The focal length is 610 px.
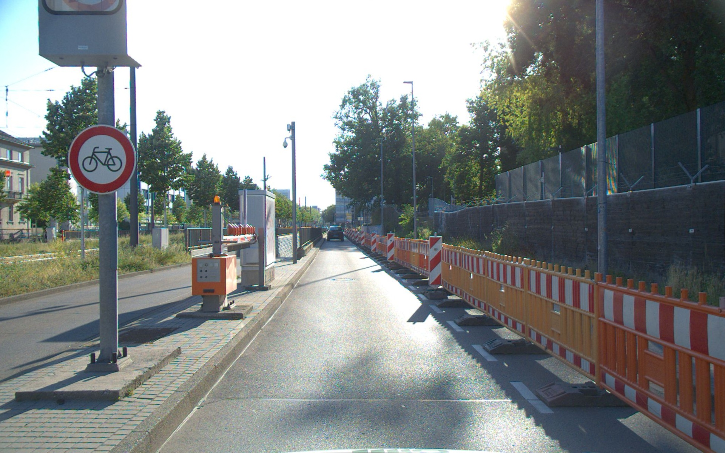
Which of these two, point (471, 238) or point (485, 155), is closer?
point (471, 238)

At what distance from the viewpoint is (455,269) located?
1310 cm

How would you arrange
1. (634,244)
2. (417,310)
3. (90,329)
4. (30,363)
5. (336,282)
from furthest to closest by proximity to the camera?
(336,282)
(634,244)
(417,310)
(90,329)
(30,363)

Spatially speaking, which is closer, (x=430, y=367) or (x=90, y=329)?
(x=430, y=367)

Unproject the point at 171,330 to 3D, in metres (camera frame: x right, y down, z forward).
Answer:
(-2.64, 1.38, 8.17)

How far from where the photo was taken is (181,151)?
30.5 metres

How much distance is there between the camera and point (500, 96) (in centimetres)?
4599

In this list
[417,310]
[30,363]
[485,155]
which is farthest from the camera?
[485,155]

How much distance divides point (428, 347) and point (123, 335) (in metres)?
4.01

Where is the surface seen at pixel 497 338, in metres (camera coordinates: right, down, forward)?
(1.85, 1.59, 8.78)

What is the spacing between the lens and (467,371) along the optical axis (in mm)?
6736

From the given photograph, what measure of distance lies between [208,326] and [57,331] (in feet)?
7.75

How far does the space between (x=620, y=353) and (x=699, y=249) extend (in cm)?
741

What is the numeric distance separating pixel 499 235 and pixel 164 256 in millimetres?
13602

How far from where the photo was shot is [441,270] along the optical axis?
13543 millimetres

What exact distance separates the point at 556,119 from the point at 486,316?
3685 cm

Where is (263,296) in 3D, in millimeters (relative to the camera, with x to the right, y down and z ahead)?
(-2119, 1418, 12234)

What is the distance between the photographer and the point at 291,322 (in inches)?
386

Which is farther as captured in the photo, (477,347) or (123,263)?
(123,263)

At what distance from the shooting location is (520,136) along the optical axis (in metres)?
46.3

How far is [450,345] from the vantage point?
814cm

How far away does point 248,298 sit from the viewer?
472 inches

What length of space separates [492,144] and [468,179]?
460 centimetres
